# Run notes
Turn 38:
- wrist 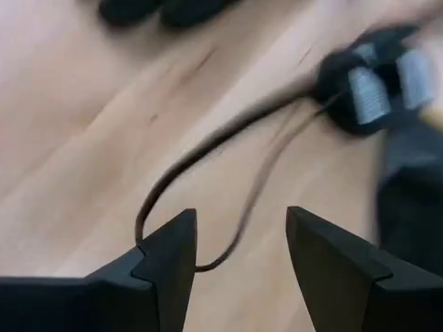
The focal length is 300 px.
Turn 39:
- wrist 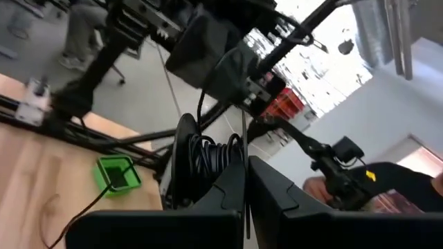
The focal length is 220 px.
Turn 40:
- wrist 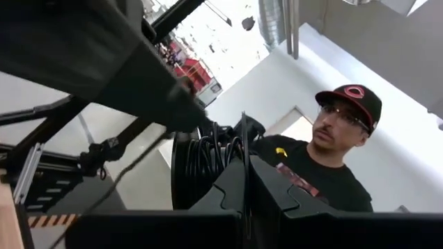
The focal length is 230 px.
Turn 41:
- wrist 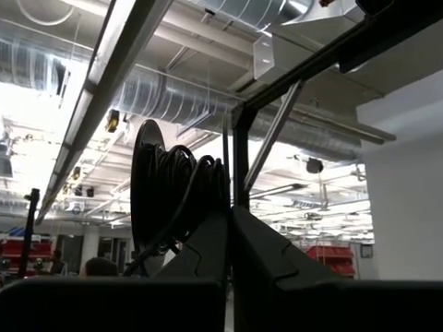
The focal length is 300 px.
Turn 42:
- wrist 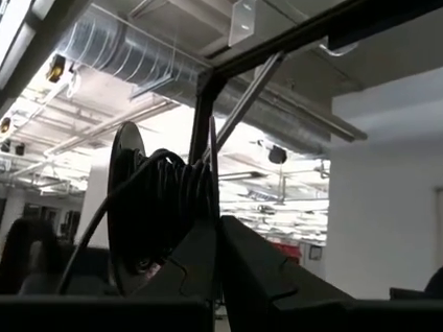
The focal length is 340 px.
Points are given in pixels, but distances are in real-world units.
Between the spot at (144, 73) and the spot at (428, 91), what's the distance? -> Approx. 104.1 inches.
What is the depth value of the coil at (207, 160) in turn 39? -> Approx. 4.7 inches.
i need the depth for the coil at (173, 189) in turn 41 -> Approx. 4.5 inches.
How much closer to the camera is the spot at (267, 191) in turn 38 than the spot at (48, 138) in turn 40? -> 15.9 inches.
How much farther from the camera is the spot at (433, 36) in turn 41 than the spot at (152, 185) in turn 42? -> 104.3 inches.
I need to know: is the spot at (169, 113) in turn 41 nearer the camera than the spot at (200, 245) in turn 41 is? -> No.
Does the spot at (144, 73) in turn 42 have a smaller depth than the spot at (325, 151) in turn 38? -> No.
